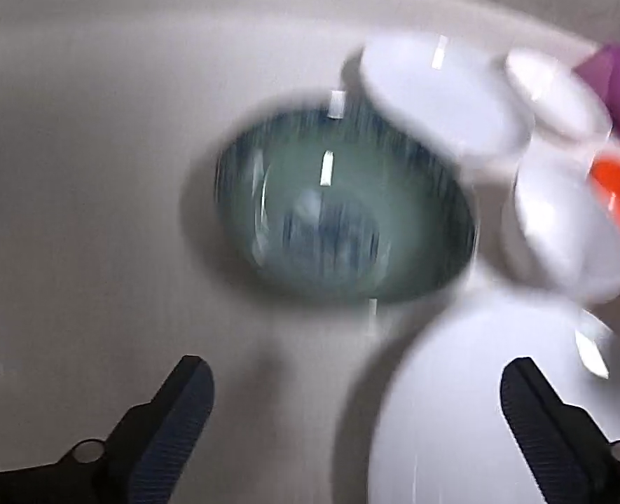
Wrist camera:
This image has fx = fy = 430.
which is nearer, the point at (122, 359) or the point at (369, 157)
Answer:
The point at (122, 359)
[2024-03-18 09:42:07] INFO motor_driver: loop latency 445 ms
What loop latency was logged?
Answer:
The logged loop latency was 445 ms.
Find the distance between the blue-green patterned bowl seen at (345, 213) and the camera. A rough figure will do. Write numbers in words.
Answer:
Three hundred millimetres
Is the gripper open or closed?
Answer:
It is open
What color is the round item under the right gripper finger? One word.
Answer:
White
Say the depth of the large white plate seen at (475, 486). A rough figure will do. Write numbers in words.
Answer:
Two hundred fifteen millimetres
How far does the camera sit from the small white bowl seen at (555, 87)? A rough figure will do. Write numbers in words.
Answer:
Four hundred sixty millimetres
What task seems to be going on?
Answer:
The gripper seems to be handling or sorting dishes on a table.
